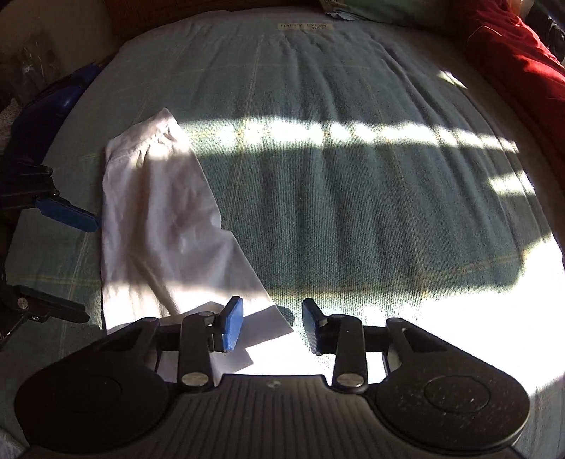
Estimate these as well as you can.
**Work out how far the spot at pixel (431, 367) is from the camera's viewpoint. Answer in m.**
0.055 metres.

**What's the z-distance of the spot at pixel (351, 258) from the camera (m)?**
0.197 metres.

**Find the depth of the bedspread at (353, 176). Answer in m.**
0.230 metres.

